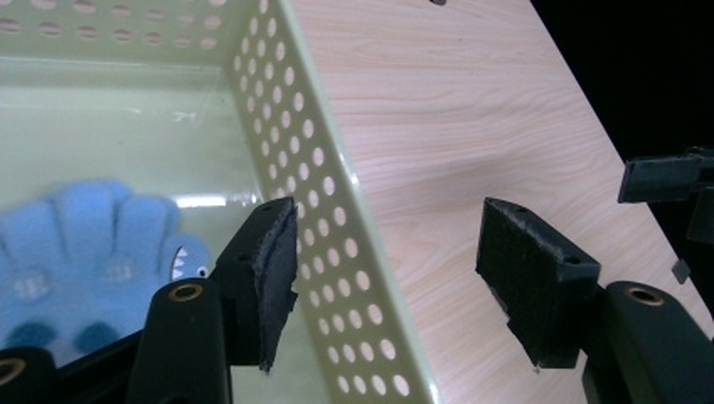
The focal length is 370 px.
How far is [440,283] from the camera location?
0.889 feet

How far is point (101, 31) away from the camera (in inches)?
7.41

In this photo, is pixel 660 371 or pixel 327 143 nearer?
pixel 660 371

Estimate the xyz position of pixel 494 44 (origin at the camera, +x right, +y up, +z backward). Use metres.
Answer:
(0.172, 0.198, -0.457)

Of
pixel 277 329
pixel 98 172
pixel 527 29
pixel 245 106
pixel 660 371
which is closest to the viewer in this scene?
pixel 660 371

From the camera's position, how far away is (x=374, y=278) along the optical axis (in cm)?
15.4

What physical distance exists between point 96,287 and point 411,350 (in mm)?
130

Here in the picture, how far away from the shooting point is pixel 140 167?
19.6 centimetres

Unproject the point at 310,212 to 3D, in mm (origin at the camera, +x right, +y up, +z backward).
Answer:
(-24, -5, -185)

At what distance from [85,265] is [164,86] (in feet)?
0.383

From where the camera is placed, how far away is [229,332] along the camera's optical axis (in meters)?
0.072

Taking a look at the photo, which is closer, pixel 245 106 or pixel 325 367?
pixel 325 367

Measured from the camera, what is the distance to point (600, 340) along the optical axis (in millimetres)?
68

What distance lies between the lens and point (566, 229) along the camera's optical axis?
0.384 metres

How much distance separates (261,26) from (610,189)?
477 mm

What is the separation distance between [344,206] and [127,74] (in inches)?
6.09

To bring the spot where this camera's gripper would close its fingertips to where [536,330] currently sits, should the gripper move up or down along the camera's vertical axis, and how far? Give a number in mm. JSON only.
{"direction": "down", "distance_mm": 19}

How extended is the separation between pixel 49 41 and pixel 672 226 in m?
0.702

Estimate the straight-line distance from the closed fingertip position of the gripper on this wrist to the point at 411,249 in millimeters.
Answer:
161

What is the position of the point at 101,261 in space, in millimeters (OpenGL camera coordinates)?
(-109, -25, -155)

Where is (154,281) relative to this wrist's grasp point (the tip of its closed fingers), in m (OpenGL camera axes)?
(-0.099, -0.028, -0.047)

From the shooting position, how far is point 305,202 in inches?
7.40

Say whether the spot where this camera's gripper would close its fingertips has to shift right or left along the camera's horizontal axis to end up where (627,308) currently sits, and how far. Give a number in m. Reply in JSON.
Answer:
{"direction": "right", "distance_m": 0.036}

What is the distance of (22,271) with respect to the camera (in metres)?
0.139

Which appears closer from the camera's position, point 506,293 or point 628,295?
point 628,295

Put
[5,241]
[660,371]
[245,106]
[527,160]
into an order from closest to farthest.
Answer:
[660,371] < [5,241] < [245,106] < [527,160]

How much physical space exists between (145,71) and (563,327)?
0.242 meters
